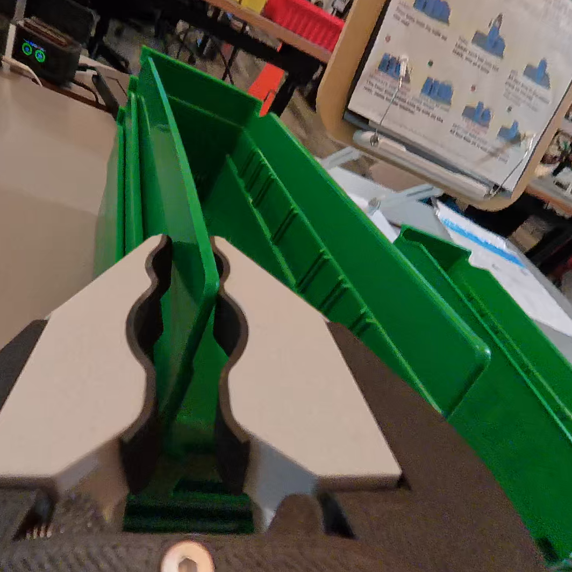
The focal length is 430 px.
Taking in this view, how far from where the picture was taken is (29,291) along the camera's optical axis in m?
0.280

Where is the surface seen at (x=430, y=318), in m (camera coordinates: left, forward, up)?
(-0.052, 0.182, -0.012)

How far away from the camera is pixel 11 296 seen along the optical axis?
0.879ft

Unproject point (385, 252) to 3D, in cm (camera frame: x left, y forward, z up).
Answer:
(-4.1, 20.8, 1.6)

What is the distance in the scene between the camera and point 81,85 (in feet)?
1.758

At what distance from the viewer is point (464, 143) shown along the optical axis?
59.3cm

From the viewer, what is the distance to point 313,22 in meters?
1.767

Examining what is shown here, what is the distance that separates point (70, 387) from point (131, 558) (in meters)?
0.034

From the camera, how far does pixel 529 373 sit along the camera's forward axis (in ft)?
1.486

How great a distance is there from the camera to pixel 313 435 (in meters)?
0.073

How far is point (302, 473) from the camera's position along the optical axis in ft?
0.221

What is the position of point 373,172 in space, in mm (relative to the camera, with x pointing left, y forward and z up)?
(-543, 3105, 779)

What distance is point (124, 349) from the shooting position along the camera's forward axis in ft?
0.268
